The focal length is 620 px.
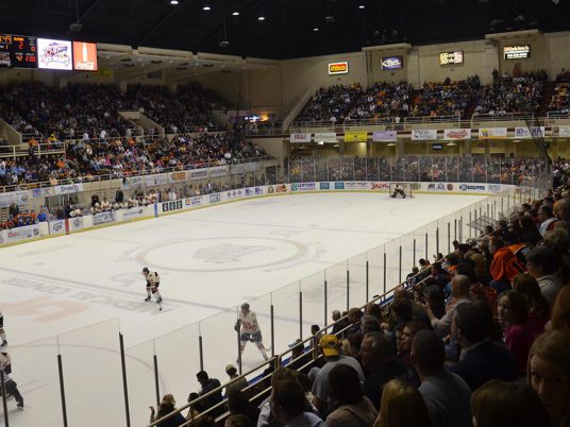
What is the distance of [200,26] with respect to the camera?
152ft

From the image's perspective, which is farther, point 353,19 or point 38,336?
point 353,19

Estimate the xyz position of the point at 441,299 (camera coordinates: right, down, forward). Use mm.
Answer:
(1803, 986, 7286)

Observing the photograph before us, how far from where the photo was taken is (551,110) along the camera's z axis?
4540 cm

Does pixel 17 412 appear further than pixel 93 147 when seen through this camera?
No

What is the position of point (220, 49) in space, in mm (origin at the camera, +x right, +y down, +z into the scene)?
(-5353, -13645, 51647)

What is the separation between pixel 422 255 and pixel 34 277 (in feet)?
45.6

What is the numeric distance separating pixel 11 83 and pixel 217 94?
925 inches

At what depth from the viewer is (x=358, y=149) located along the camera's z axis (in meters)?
55.6

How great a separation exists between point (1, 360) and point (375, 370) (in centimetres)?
600

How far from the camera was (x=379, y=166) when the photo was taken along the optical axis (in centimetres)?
4790

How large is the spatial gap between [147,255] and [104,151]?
743 inches

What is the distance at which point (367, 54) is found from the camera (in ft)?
188

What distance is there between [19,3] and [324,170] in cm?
2524

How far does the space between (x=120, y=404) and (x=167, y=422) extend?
232 centimetres

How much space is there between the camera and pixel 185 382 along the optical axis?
1007 centimetres

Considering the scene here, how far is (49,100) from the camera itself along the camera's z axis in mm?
45527

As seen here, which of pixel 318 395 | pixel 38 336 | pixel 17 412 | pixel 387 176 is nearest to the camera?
pixel 318 395

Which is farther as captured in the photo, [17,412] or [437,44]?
[437,44]

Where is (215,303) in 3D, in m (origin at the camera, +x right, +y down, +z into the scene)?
(-2.06, 2.65, 18.36)

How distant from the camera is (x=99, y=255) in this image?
26538 mm

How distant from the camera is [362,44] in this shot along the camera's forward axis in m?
56.6

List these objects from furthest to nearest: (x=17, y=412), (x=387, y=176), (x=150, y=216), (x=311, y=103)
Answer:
(x=311, y=103) > (x=387, y=176) > (x=150, y=216) > (x=17, y=412)
